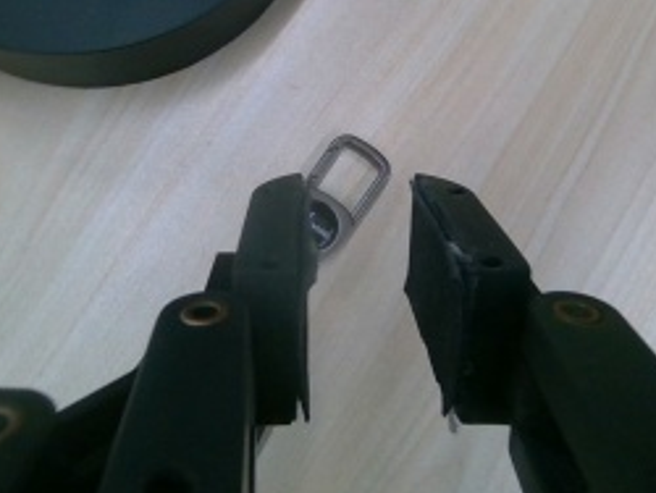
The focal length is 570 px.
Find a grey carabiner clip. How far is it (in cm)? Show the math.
Position in the image: (334, 218)
Edges: (310, 176), (364, 213)
Apparent size = sqrt((364 - 310)**2 + (213 - 176)**2) = 65 px
True size ~ 2.1 cm
Depth = focal length * true size / apparent size = 570 * 2.1 / 65 = 18.4 cm
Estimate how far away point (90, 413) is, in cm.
6.4
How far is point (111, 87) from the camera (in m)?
0.185
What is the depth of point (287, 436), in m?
0.172
